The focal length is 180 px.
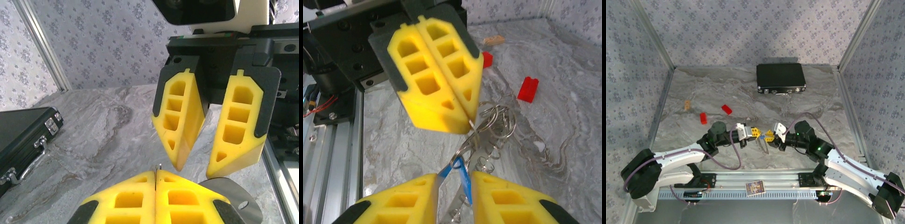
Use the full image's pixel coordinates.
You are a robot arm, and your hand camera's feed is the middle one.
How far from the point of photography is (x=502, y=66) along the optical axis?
1.592 ft

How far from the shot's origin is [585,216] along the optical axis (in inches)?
9.44

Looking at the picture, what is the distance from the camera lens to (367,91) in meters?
0.408

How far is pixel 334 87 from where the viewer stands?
1.196 feet

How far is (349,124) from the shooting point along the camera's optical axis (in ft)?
1.129

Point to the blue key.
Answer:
(463, 180)

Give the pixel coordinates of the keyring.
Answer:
(492,125)

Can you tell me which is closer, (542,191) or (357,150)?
(542,191)

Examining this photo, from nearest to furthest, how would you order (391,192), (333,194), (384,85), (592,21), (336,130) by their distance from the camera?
(391,192), (333,194), (336,130), (384,85), (592,21)

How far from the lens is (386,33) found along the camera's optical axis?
97 millimetres

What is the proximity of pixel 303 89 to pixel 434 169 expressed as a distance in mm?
364

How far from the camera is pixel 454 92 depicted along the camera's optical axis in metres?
0.092

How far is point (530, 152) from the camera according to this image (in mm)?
307

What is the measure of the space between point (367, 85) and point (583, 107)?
420mm

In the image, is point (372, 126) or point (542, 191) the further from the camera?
point (372, 126)

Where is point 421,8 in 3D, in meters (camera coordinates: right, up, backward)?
(-0.018, 0.060, -0.104)

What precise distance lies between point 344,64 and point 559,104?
404mm

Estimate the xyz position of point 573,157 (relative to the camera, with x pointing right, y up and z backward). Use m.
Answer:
(0.200, -0.076, -0.301)

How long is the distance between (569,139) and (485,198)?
327mm
